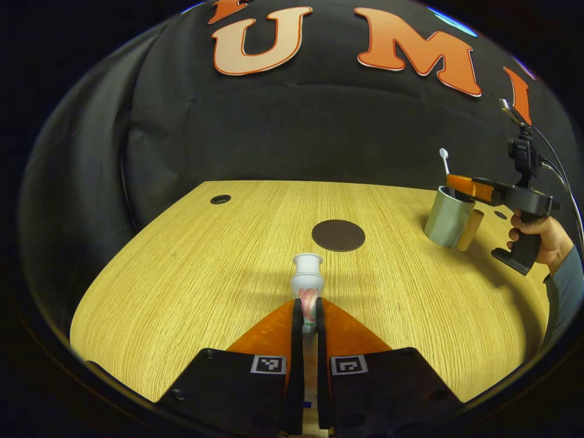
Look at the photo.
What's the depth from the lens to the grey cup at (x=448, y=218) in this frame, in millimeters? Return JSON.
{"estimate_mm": 272}

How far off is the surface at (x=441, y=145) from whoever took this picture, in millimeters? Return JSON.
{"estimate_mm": 410}

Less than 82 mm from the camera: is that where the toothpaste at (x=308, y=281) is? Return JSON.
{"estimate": false}

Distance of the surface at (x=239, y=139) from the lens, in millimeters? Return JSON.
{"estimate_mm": 520}

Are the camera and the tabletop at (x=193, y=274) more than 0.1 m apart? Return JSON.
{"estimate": true}

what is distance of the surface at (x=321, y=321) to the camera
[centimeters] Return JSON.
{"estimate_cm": 10.5}

